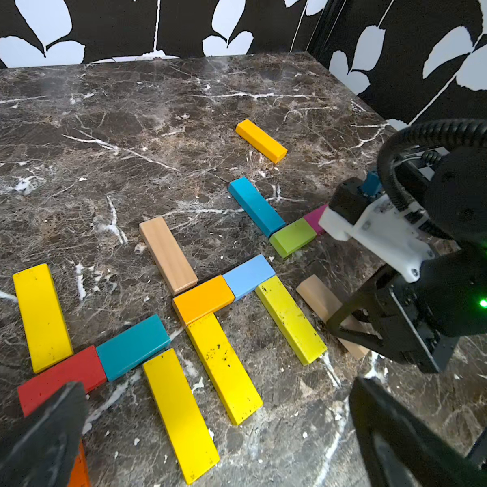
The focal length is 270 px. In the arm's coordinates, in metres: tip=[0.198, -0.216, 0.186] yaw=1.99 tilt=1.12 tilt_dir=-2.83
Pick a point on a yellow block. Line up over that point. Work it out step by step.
Yellow block: at (181, 416)
Where the gripper would land: (171, 425)
Error right in the picture ~ 0.007 m
Error up in the picture ~ 0.007 m
Picture right, in the arm's axes = (cos(yaw), sin(yaw)) = (cos(1.99), sin(1.99)) = (-0.407, 0.913)
Picture up, in the arm's axes = (-sin(yaw), cos(yaw)) = (-0.913, -0.407)
Move = error right * picture right + error up * picture up = 0.007 * (-0.407, 0.913) + 0.007 * (-0.913, -0.407) = (-0.009, 0.004) m
Target = tip + move = (0.198, -0.216) + (-0.009, 0.004) = (0.189, -0.212) m
Distance to move = sqrt((-0.009)**2 + 0.004**2) = 0.010 m
Lined up before moving (within 0.02 m)? 0.010 < 0.02, so yes
